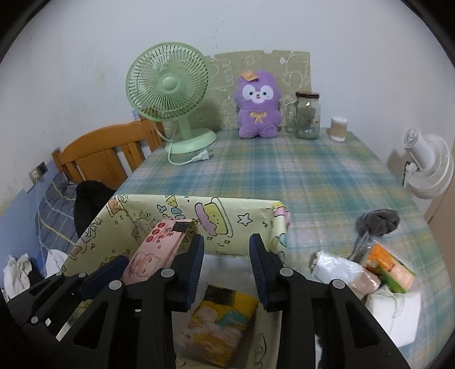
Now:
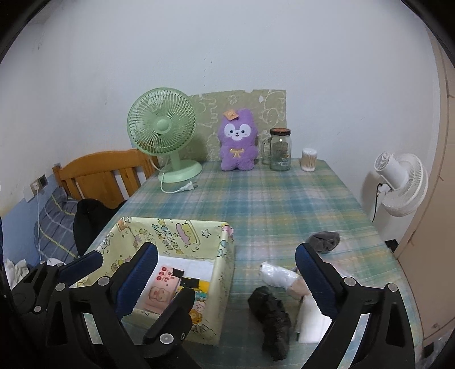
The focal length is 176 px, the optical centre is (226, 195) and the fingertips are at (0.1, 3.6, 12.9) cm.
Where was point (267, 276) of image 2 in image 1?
[324, 271]
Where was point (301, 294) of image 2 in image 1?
[364, 293]
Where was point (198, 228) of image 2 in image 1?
[233, 211]
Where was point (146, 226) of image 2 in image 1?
[148, 208]
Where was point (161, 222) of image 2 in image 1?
[171, 201]
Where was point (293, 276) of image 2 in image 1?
[356, 269]
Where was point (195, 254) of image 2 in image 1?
[223, 250]
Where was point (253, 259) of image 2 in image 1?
[299, 246]
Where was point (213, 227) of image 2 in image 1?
[257, 209]
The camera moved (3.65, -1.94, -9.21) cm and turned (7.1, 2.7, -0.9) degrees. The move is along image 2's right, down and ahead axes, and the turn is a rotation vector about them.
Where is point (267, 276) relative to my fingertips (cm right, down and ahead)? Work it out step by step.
Match in image 1: (324, 271)
Lens distortion: too large to triangulate
Depth ≈ 24.5 cm
Right of the camera ≈ 6.4 cm
Down from the camera ≈ 12.5 cm
Offset = (right, down, depth) − fingertips = (6.4, 12.5, 24.5) − (0.1, 3.6, 12.9) = (6.3, 8.9, 11.6) cm
Is that point where the fingertips would close? no
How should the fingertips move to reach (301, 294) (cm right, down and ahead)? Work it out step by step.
Match in image 1: (364, 293)
Lens distortion: too large to triangulate
Depth ≈ 21.1 cm
Right of the camera ≈ 11.0 cm
Down from the camera ≈ 14.6 cm
Offset = (right, down, depth) − fingertips = (11.0, 14.6, 21.1) − (0.1, 3.6, 12.9) = (10.9, 11.0, 8.2) cm
Is that point where the fingertips would close? no
